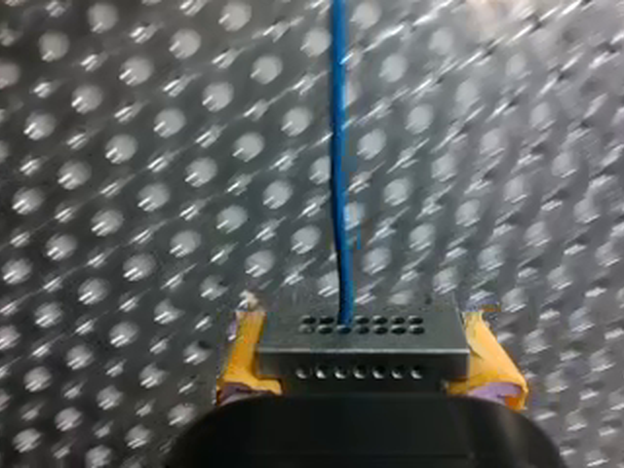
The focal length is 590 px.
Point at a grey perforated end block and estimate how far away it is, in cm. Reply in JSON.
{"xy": [398, 351], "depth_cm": 11.1}
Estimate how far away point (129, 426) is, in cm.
23.6
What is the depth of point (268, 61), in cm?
20.4
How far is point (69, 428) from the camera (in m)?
0.235
